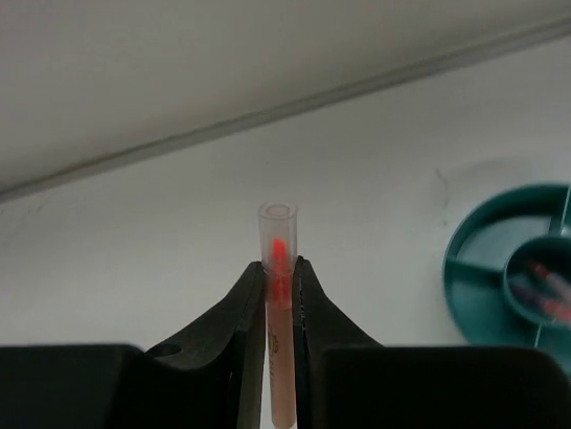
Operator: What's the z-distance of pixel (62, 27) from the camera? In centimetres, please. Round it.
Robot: The camera is 38 centimetres from pixel (62, 27).
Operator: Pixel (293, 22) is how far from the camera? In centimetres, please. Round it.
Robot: Estimated at 40 centimetres.
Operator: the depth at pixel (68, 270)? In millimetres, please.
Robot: 639 millimetres from the camera.
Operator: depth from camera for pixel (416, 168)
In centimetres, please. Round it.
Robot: 44 centimetres, roughly.
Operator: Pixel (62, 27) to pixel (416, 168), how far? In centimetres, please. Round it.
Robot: Somewhere around 37 centimetres.
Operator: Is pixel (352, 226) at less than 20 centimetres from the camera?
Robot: No
